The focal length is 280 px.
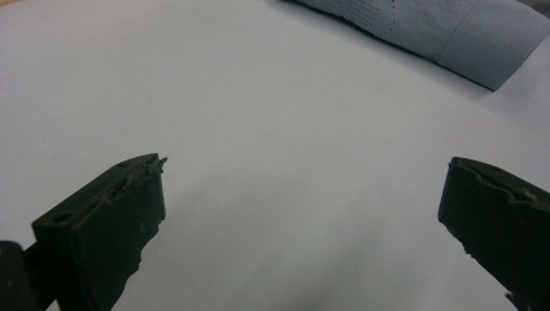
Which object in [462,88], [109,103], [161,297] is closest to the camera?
[161,297]

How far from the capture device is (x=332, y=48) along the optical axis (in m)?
0.265

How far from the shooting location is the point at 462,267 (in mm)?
144

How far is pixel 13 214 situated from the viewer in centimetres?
14.8

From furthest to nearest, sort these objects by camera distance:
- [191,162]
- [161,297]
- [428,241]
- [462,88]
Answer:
[462,88], [191,162], [428,241], [161,297]

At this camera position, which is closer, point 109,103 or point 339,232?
point 339,232

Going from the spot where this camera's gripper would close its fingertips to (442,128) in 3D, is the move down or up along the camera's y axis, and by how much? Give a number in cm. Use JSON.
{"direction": "up", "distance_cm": 2.6}

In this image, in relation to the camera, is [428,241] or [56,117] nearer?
[428,241]

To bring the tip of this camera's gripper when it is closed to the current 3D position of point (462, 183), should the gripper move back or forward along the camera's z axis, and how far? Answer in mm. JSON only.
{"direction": "back", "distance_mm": 32}

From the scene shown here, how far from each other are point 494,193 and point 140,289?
5.61 inches

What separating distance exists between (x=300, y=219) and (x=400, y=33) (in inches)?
7.96

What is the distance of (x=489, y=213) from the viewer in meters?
0.071

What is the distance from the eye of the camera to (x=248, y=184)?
16.9 cm

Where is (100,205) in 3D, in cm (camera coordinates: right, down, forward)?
(-3.9, 1.1, 6.3)

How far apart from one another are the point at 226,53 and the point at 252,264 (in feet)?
0.608

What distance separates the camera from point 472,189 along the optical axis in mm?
77

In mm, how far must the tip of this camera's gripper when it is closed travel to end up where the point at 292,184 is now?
60

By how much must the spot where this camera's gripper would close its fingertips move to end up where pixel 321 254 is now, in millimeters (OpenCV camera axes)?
(14, 45, 33)

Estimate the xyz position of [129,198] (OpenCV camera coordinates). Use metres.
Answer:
(-0.038, 0.011, 0.073)

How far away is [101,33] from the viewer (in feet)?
0.851

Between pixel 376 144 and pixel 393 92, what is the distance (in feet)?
0.208

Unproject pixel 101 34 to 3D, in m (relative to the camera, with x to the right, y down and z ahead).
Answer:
(-0.159, -0.112, 0.258)

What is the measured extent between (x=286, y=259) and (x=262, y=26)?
23.2cm

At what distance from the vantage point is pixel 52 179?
163 mm

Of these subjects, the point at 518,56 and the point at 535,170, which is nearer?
the point at 535,170

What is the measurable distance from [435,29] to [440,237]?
0.179 meters

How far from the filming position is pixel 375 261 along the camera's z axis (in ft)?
0.473
